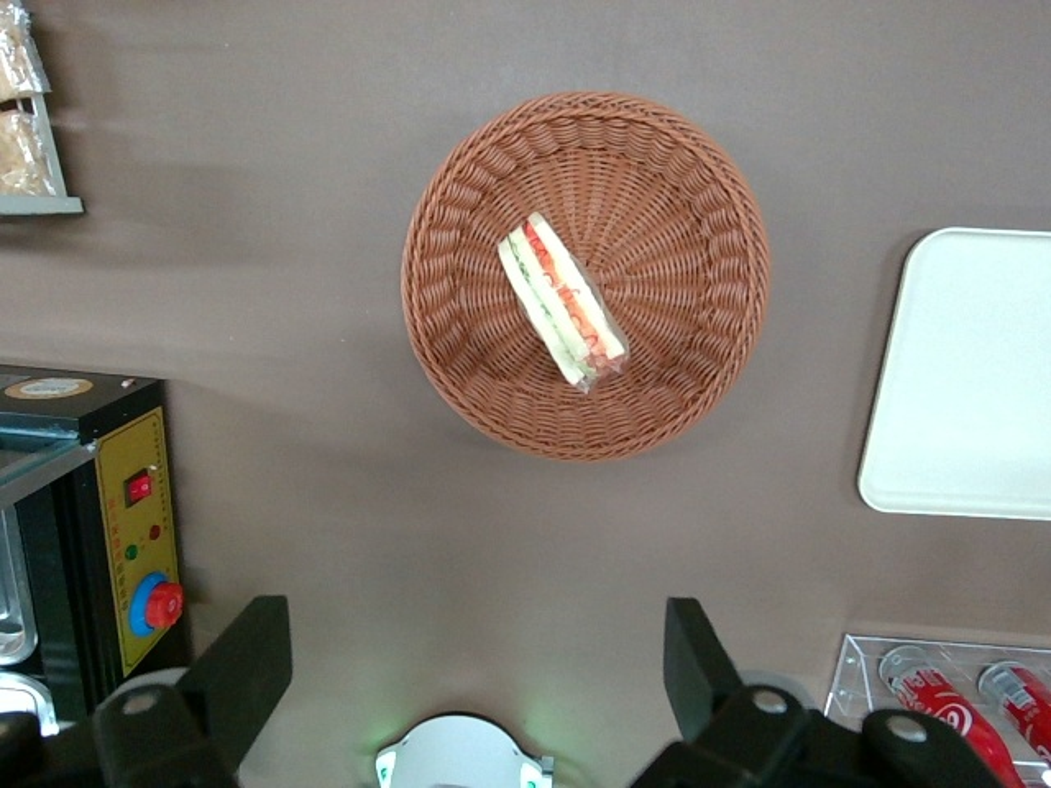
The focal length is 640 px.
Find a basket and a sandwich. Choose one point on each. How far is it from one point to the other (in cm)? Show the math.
Basket: pixel (462, 197), depth ≈ 51.5 cm
Sandwich: pixel (562, 299), depth ≈ 47.6 cm
Offset in the image plane ≈ 11.9 cm
Depth offset = 51.5 - 47.6 = 3.9 cm
Total distance = √(offset in the image plane² + depth offset²) = √(11.9² + 3.9²) = 12.5 cm
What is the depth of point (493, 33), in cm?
50.5
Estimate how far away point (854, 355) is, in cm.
57.4
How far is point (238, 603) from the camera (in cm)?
67.3
